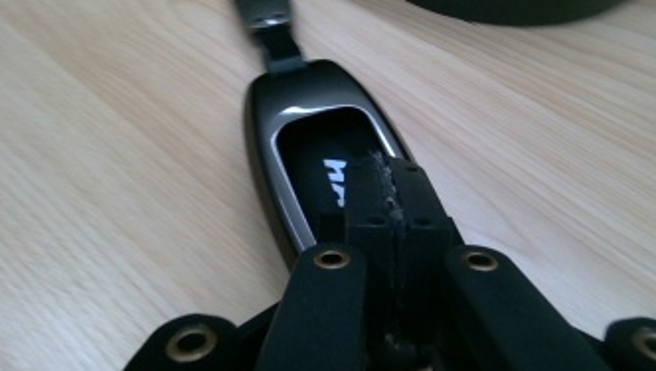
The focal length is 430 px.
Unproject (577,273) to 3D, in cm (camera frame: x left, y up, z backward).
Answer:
(-6.6, -2.3, -11.1)

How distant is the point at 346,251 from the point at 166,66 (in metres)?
0.107

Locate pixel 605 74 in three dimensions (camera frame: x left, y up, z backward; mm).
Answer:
(-97, 39, -145)

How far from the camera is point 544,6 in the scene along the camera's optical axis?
147 mm

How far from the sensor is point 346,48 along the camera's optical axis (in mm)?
150

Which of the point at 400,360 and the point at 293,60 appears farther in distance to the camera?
the point at 293,60

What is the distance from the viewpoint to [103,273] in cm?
11.2

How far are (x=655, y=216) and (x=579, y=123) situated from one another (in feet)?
0.116

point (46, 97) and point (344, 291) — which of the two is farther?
point (46, 97)

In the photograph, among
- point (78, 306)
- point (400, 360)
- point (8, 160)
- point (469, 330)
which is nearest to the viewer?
point (469, 330)

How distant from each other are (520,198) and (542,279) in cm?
2.4

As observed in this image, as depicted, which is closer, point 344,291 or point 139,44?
point 344,291

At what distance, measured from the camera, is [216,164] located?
0.127m

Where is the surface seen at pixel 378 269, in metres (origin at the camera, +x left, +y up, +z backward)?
(-0.009, -0.015, -0.077)

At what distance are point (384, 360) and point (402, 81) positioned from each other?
0.304 ft

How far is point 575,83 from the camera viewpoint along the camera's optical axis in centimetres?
14.2

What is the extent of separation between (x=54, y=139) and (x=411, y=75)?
114 mm

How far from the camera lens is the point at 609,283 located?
110 mm

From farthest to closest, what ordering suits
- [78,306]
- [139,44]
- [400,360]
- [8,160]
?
[139,44], [8,160], [78,306], [400,360]

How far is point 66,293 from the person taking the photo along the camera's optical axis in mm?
109

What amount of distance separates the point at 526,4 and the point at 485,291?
12.4 centimetres

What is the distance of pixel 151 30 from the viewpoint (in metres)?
0.155

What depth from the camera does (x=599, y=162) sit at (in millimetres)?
127
